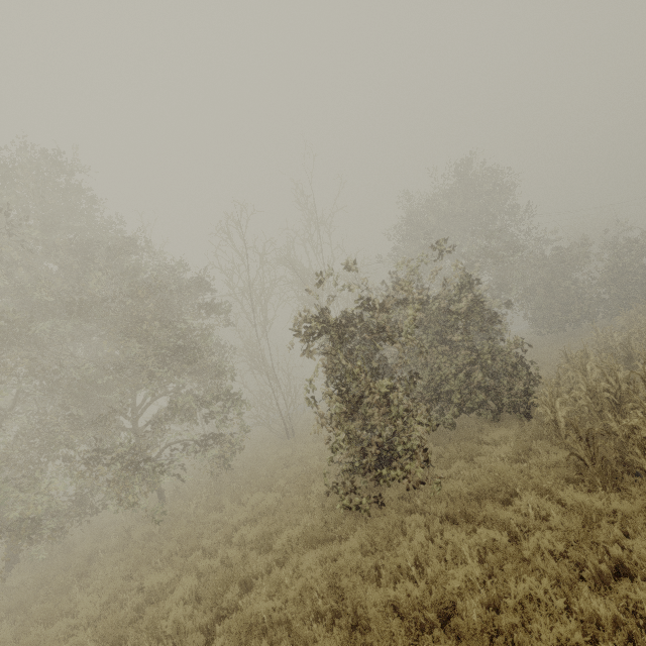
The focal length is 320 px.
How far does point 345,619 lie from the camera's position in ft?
16.3

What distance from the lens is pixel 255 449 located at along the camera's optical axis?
1870 centimetres

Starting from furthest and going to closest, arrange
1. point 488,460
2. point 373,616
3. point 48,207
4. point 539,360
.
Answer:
1. point 539,360
2. point 48,207
3. point 488,460
4. point 373,616

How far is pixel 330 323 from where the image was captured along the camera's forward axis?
6.57 metres

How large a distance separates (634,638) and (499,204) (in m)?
24.0

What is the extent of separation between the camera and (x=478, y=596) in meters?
4.32

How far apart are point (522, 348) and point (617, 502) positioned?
6275mm

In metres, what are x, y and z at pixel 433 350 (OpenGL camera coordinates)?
(3.66, -0.92, -10.70)

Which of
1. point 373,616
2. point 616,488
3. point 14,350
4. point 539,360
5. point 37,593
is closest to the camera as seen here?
point 373,616

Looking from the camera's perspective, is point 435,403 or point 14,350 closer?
point 435,403

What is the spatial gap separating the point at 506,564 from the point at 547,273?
73.9 ft

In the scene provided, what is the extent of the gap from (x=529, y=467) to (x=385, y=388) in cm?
404

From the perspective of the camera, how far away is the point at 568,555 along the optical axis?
4.70 m

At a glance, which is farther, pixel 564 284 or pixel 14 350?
pixel 564 284

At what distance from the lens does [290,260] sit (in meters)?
17.6

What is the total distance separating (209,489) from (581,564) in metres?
12.0

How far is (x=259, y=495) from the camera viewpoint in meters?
10.6

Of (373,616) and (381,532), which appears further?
(381,532)

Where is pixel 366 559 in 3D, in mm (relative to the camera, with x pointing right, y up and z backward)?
(799, -4305, -5875)

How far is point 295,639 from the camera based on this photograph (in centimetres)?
489

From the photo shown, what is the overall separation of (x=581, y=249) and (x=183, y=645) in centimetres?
2676

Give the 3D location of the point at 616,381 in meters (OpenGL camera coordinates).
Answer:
(6.91, -1.37, -7.62)

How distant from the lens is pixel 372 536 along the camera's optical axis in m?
6.37
